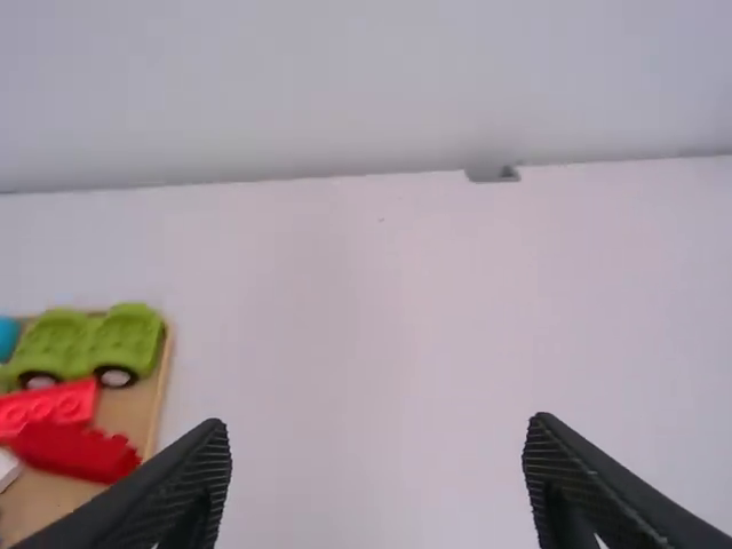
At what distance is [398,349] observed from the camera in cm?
36.4

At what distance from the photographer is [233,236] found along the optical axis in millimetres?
452

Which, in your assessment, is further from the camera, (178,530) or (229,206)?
(229,206)

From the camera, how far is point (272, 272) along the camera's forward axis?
418 millimetres

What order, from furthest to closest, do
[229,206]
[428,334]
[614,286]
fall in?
[229,206] → [614,286] → [428,334]

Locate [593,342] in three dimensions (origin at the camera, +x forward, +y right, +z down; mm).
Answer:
(377, 185, 54)

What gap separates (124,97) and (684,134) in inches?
27.26

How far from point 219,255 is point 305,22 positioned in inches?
9.55

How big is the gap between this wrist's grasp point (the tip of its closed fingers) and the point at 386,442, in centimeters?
23.0

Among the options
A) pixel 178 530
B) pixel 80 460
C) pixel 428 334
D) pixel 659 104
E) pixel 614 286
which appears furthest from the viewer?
pixel 659 104

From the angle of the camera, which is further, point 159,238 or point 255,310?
point 159,238

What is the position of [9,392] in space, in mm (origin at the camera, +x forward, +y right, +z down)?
(305, -253, 79)

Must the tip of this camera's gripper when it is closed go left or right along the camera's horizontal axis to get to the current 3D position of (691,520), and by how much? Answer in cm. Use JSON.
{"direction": "right", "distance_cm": 3.9}

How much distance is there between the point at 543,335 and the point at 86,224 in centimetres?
45.9

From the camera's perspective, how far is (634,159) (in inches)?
24.27

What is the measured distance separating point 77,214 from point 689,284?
24.62 inches

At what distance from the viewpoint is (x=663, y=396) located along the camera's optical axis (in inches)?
13.56

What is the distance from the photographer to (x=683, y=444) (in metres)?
0.32

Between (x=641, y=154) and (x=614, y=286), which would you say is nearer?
(x=614, y=286)

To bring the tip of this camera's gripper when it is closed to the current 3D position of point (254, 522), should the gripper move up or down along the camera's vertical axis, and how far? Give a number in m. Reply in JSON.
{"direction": "down", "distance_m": 0.114}

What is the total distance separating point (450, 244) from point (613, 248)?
0.566ft

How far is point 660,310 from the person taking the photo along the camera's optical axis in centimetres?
40.6

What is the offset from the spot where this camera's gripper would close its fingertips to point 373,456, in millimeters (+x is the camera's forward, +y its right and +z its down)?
(208, -2, 87)

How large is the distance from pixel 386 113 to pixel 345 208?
4.85 inches

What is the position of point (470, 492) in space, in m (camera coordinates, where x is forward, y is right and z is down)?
(0.289, 0.062, 0.139)

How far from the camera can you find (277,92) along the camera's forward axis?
1.562 ft

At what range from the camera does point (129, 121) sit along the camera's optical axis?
472 millimetres
